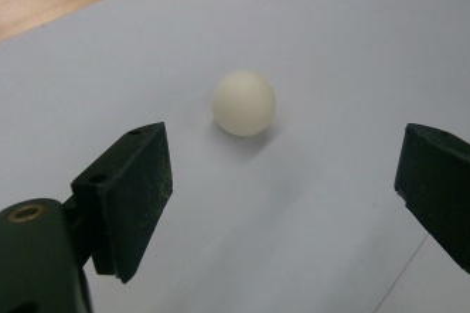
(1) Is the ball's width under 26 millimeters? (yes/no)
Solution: no
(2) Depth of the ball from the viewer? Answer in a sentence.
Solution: The ball lies at roughly 175 millimeters from the camera.
